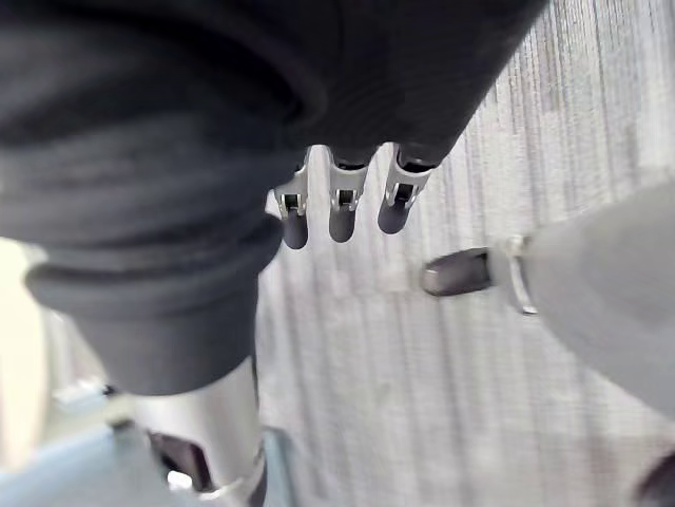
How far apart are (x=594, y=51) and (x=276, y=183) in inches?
25.12

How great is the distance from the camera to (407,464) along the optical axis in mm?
581

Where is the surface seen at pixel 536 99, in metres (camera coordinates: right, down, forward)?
(0.320, -0.256, 0.483)

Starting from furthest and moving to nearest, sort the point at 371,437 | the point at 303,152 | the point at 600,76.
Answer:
the point at 371,437 → the point at 600,76 → the point at 303,152

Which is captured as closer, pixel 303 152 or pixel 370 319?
pixel 303 152

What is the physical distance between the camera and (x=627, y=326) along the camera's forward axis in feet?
0.478

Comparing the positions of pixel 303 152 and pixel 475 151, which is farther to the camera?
pixel 475 151

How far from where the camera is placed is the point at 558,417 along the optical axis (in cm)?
48.6

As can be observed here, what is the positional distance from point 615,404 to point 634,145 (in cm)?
37.4

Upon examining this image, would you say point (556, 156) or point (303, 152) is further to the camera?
point (556, 156)

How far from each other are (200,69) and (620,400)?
64.4 cm

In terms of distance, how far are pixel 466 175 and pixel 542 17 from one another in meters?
0.257

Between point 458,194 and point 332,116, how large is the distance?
521 millimetres

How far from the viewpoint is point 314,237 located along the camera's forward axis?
63.1 centimetres

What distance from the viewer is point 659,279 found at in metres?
0.124

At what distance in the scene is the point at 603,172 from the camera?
18.01 inches

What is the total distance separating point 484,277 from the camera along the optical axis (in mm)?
501

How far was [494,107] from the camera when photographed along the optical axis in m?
0.504

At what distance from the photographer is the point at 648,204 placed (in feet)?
0.446

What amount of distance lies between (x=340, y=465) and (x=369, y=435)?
0.095m

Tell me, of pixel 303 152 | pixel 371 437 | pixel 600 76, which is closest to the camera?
pixel 303 152

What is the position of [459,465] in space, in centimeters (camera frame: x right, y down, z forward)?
(22.7, 34.1, 54.6)

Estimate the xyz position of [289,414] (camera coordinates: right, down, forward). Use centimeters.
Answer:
(-8.0, 31.3, 67.5)
